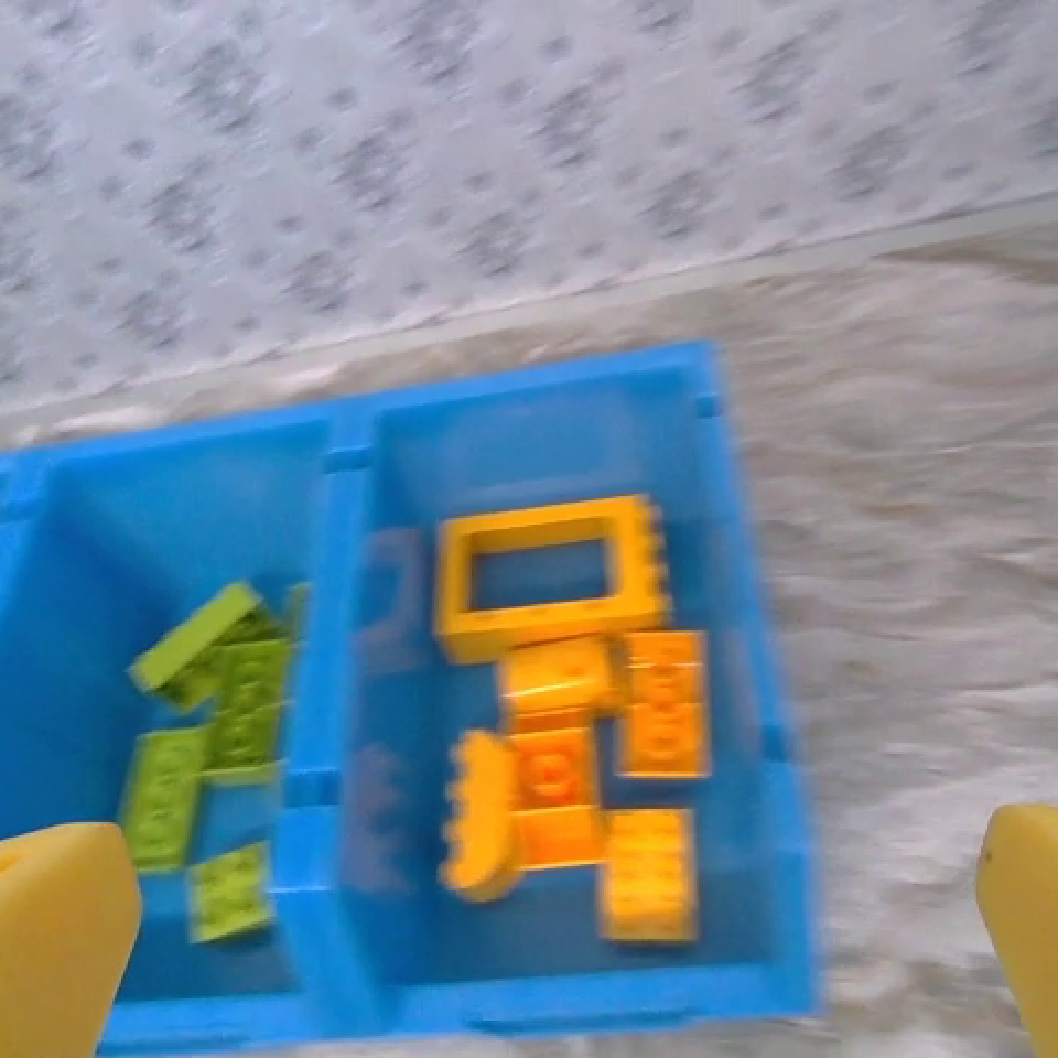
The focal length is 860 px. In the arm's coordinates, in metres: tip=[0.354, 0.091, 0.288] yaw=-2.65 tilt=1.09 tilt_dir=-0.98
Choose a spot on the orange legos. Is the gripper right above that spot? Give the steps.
Orange legos: pixel (589, 752)
Where the gripper would land: below the image
Error right in the image ≈ -0.030 m
Error up in the image ≈ 0.105 m
Image right, in the arm's axes = (cos(yaw), sin(yaw)) = (cos(-2.65), sin(-2.65)) = (-0.882, -0.472)
Image up, in the arm's axes = (-sin(yaw), cos(yaw)) = (0.472, -0.882)
Move = error right × image right + error up × image up = -0.030 × (-0.882, -0.472) + 0.105 × (0.472, -0.882) = (0.076, -0.078) m
Goal = tip + move = (0.354, 0.091) + (0.076, -0.078) = (0.430, 0.013) m
Distance to move = √(0.076² + (-0.078)²) = 0.109 m
Lined up (within 0.02 m)? 0.109 ≥ 0.02, so no
